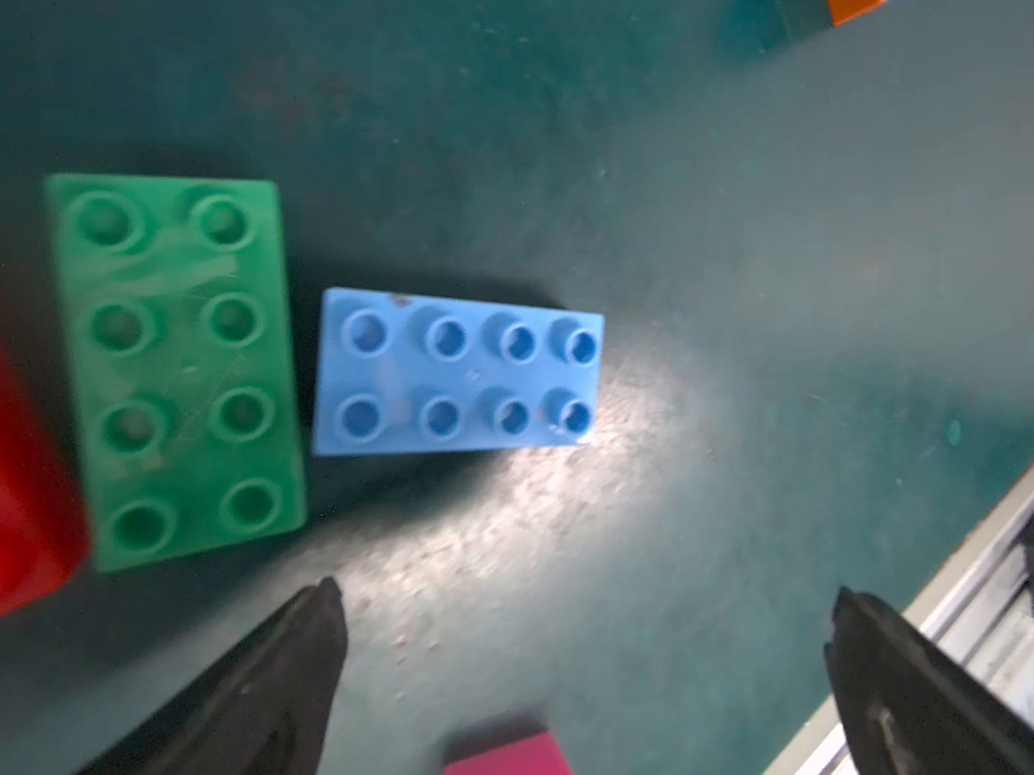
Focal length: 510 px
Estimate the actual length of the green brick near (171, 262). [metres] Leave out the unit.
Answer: 0.061
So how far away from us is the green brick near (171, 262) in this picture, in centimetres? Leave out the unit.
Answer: 8.7
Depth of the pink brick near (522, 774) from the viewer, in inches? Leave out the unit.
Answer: 5.2
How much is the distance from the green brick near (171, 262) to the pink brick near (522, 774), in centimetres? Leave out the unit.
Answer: 13.8
